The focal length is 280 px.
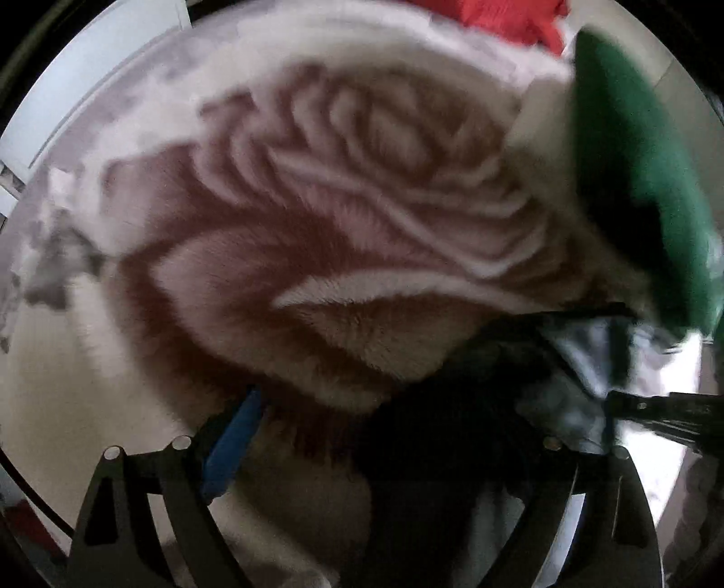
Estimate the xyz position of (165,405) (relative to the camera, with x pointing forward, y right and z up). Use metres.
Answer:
(0.112, -0.106, -0.052)

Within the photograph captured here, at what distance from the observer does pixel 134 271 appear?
133mm

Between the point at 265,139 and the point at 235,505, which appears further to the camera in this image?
the point at 265,139

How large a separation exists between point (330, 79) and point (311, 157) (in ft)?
0.383

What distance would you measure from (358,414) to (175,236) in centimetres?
15.6

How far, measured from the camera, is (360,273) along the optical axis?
6.10 inches

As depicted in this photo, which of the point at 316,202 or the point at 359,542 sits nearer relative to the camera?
the point at 359,542

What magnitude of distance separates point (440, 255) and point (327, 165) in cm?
9.7

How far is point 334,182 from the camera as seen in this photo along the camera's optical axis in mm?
167

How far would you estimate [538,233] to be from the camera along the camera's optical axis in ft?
0.618

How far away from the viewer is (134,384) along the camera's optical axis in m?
0.111

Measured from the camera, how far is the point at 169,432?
0.349ft

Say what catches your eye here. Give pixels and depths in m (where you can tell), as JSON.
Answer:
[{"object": "red garment", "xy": [502, 17]}, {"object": "blanket", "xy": [316, 225], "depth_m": 0.158}, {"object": "black garment", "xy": [444, 429]}]

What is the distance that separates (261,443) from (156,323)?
0.091 m

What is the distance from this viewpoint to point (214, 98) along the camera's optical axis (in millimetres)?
177

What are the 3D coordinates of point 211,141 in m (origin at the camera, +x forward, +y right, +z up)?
(0.165, -0.122, 0.131)

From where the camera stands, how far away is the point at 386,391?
140 millimetres
